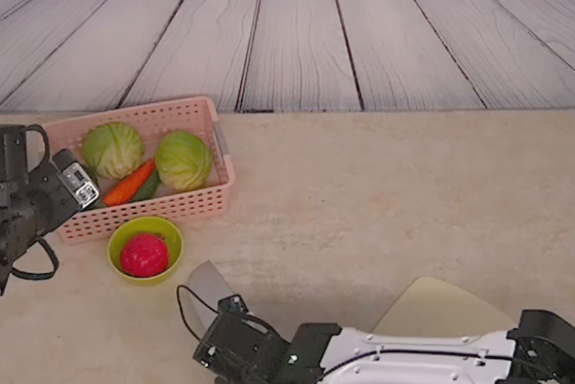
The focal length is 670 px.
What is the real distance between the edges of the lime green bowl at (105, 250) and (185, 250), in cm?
11.7
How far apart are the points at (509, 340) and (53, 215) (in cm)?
47.5
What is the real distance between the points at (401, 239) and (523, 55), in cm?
41.2
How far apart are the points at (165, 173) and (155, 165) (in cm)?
3.8
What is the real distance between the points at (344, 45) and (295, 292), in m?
0.43
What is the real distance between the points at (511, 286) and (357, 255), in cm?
23.2
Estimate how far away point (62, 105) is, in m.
1.26
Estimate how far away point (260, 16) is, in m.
1.11
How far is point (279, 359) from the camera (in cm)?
68.3
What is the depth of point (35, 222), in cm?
67.7
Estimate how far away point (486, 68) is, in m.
1.20
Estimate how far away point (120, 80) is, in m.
1.22
